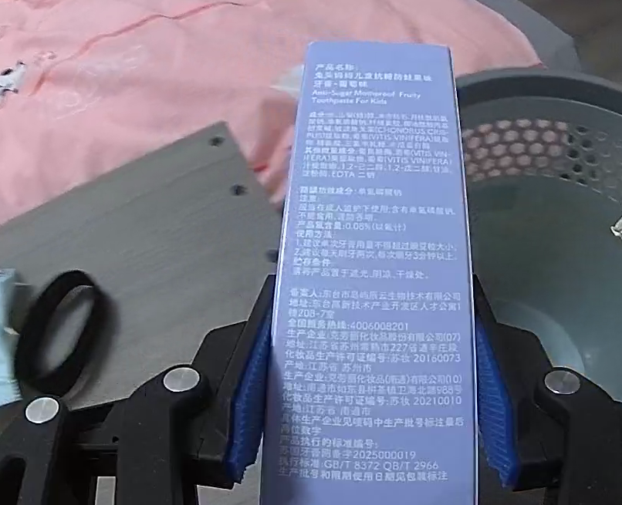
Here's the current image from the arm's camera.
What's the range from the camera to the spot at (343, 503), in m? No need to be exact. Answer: 0.08 m.
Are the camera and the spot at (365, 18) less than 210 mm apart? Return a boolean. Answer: False
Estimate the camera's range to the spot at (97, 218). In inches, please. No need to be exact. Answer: 11 in.
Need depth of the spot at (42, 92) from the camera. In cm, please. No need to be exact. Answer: 46 cm.
